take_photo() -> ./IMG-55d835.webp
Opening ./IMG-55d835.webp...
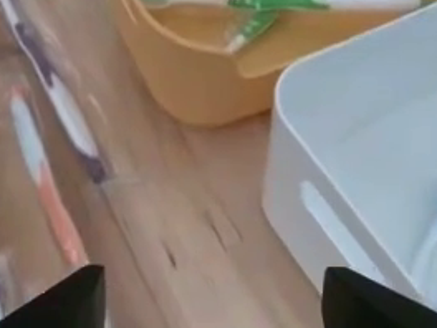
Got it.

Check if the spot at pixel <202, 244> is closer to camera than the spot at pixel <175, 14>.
Yes
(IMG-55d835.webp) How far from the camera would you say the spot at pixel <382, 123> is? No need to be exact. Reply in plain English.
It's roughly 12 in from the lens.
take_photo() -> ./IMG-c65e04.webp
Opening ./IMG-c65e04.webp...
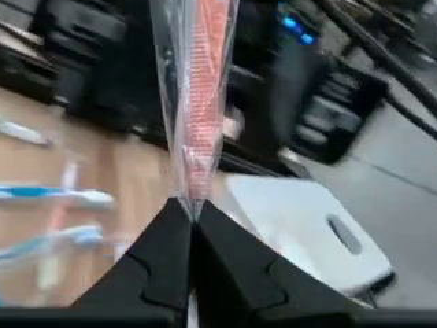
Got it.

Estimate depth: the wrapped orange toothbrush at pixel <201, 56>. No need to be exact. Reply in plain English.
About 5 in from the camera.
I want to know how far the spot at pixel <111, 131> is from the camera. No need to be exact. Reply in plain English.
About 23 in from the camera.
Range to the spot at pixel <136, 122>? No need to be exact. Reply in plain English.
It's roughly 23 in from the lens.
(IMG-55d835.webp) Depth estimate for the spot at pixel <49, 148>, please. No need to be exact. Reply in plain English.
Somewhere near 11 in.
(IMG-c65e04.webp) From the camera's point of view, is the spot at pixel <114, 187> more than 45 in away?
No
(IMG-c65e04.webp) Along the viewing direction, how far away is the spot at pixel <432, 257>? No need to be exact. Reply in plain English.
129 in, roughly.
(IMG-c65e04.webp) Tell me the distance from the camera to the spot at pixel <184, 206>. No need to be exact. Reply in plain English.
4 in from the camera.
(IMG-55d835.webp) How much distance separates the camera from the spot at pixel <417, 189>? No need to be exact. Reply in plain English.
Around 11 in.
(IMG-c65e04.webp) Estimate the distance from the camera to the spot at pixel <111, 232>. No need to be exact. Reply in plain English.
It's about 17 in away.
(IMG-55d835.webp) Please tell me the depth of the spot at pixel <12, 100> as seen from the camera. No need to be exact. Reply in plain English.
Approximately 12 in.
